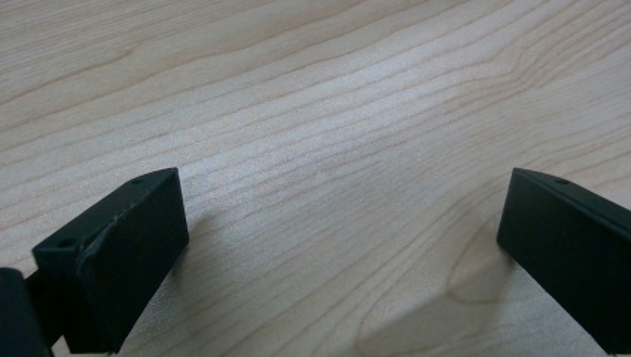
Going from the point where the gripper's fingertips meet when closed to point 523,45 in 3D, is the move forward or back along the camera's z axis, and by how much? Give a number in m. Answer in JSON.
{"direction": "forward", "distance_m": 0.019}

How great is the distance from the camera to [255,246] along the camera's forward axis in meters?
0.096

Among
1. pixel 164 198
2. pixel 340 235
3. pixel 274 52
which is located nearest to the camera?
pixel 164 198

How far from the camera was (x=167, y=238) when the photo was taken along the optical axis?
3.06 inches

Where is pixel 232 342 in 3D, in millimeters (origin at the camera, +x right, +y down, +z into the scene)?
(-22, 43, 85)

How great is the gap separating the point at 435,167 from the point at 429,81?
0.036 m

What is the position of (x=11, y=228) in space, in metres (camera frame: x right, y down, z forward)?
(-0.092, 0.015, 0.096)

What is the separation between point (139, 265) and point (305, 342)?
0.152 ft

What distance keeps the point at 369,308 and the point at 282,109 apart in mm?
71

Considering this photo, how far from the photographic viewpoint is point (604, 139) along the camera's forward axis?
0.113 meters

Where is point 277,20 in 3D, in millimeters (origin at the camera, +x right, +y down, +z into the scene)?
(-16, -66, 134)

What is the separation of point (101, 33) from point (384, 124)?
11.8 centimetres

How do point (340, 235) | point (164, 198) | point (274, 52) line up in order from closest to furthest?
point (164, 198) → point (340, 235) → point (274, 52)

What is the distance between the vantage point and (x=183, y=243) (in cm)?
9.3

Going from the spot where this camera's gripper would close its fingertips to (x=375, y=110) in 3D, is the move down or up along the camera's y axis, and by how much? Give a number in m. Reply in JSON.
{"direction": "up", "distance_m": 0.026}

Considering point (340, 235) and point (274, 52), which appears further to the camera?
point (274, 52)

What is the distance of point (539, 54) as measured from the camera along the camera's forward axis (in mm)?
128

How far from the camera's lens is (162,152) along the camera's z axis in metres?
0.108

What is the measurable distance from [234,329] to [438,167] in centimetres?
7.9

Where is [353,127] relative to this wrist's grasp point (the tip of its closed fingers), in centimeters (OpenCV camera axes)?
(0.3, -2.0, 0.1)

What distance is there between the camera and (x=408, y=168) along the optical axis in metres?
0.107

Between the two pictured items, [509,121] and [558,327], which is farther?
[509,121]

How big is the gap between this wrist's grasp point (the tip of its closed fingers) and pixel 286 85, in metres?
0.043

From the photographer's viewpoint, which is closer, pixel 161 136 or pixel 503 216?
pixel 503 216

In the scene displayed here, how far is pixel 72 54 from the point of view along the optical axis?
12.4 centimetres

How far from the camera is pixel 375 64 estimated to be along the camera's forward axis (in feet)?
0.409

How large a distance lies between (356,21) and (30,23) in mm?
133
